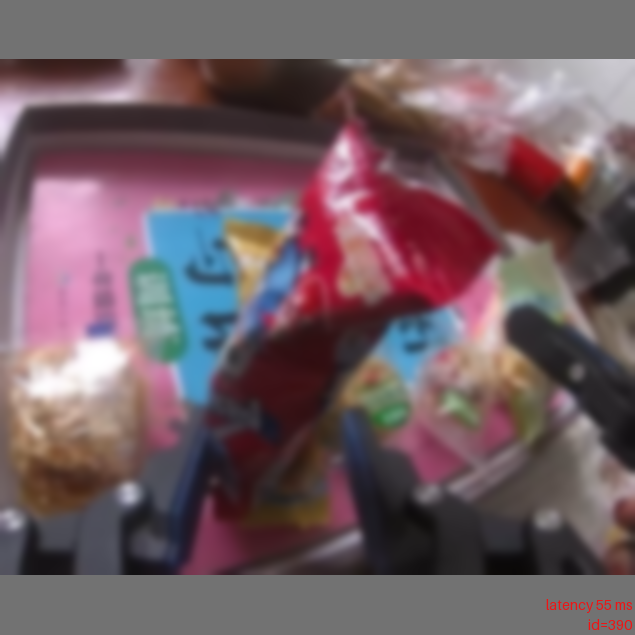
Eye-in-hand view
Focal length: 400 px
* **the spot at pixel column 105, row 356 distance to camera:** 10.9 centimetres
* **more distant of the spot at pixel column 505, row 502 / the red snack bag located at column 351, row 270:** The spot at pixel column 505, row 502
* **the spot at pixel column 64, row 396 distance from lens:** 9.5 centimetres
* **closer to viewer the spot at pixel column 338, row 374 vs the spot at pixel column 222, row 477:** The spot at pixel column 338, row 374
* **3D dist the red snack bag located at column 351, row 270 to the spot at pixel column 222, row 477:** 7.5 centimetres
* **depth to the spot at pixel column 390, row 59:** 33.5 centimetres
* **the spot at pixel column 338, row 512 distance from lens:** 14.2 centimetres
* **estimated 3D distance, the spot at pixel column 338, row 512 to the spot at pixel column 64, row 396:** 10.5 centimetres
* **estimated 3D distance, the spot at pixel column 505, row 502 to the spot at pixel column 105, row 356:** 20.7 centimetres
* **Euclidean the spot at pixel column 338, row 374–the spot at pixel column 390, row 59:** 37.4 centimetres
